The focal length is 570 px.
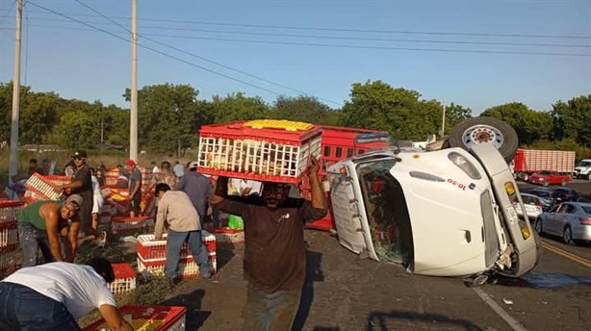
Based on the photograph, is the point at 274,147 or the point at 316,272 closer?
the point at 274,147

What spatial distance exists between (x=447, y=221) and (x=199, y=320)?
13.0 feet

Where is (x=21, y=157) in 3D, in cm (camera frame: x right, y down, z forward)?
(-1561, -47, 3231)

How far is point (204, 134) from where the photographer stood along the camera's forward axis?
15.8ft

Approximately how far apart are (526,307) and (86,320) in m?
5.90

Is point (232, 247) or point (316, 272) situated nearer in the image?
point (316, 272)

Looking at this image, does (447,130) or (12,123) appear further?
(447,130)

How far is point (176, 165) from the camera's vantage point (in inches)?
744

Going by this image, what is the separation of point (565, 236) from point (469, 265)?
1018 centimetres

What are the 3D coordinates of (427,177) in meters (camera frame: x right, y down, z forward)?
(2.02, 0.18, 8.63)

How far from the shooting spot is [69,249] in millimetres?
6883

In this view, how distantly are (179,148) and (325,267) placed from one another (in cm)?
3797

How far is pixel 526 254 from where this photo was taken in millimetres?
8703

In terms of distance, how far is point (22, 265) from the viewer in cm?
730

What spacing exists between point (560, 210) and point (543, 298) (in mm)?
10554

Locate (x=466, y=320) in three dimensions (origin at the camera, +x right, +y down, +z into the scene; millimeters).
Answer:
(2155, 1961, 7148)

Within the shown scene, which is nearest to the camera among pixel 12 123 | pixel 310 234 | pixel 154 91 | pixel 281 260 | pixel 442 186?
pixel 281 260

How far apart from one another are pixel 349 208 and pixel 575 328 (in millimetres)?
4021

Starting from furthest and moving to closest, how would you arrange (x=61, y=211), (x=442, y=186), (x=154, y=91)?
(x=154, y=91) > (x=442, y=186) > (x=61, y=211)

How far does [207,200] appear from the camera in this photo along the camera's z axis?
1096 centimetres

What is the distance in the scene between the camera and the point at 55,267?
12.8 feet

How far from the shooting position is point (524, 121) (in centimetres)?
7438

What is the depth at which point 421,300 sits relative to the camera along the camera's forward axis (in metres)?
8.10
